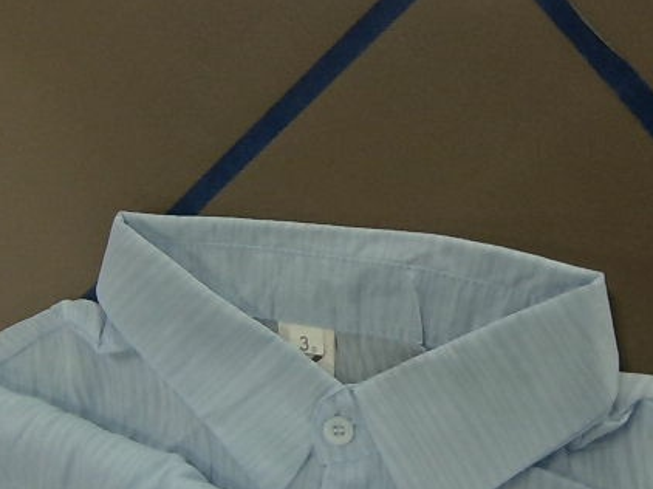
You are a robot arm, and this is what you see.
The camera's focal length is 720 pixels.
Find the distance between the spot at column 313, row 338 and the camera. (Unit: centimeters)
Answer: Somewhere near 28.6 cm.
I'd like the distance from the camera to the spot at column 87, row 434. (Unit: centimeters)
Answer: It's about 32.4 cm away.
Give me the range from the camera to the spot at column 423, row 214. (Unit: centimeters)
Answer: Depth: 26.8 cm.
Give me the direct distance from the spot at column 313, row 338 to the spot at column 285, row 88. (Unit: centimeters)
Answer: Somewhere around 9.9 cm.
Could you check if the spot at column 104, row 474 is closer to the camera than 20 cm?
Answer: no
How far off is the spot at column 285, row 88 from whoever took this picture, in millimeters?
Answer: 283 mm or so.
